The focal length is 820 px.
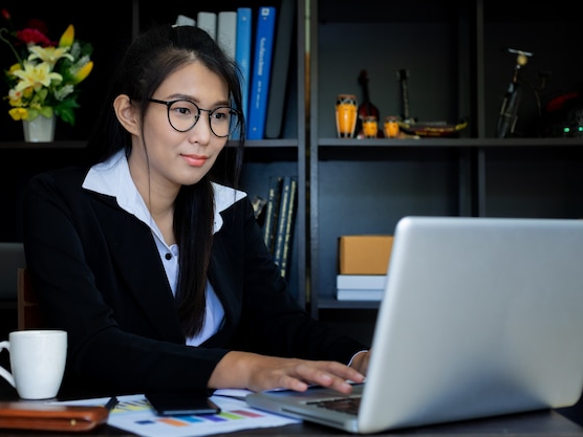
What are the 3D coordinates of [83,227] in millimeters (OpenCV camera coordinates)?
(-405, 18, 1592)

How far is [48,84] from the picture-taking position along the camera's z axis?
2354 mm

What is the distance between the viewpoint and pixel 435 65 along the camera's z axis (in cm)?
275

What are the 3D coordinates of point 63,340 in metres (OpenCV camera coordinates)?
(-0.31, 0.17, 1.12)

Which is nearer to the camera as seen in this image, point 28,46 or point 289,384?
point 289,384

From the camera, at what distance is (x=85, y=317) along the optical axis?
134cm

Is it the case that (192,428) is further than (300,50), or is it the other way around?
(300,50)

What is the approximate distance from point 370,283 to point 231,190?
66cm

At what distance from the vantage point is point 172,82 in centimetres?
167

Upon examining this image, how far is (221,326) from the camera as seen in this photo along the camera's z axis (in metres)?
1.74

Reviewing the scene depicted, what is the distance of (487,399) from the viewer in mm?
901

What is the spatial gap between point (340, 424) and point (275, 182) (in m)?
1.76

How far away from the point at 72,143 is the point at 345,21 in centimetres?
99

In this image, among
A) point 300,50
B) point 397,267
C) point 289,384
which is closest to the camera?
point 397,267

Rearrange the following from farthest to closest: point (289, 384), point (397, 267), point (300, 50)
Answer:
1. point (300, 50)
2. point (289, 384)
3. point (397, 267)

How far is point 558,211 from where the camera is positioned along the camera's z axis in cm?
273

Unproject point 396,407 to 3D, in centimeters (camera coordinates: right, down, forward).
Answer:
(10, 19, 81)

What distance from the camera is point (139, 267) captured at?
1.60 m

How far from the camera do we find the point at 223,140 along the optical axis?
67.1 inches

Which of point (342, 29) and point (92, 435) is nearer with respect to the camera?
point (92, 435)

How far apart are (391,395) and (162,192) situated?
1.06 metres

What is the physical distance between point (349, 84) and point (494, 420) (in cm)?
195

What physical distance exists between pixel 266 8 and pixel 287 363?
1.57 m
